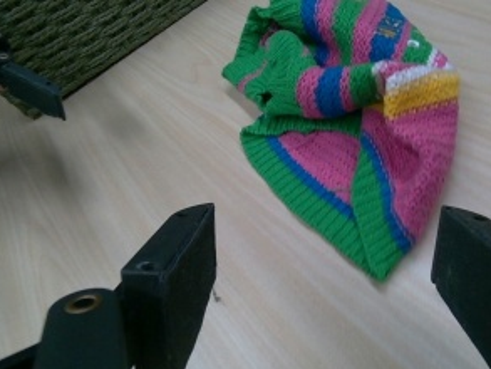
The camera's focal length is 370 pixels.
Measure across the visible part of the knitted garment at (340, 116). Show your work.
Actual size: about 13.0 cm
Edges: (277, 194), (414, 27)
Size in pixels = sqrt((414 - 277)^2 + (194 - 27)^2) = 216 px
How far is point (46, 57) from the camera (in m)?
0.322
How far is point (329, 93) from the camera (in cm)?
19.6
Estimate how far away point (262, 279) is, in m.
0.196
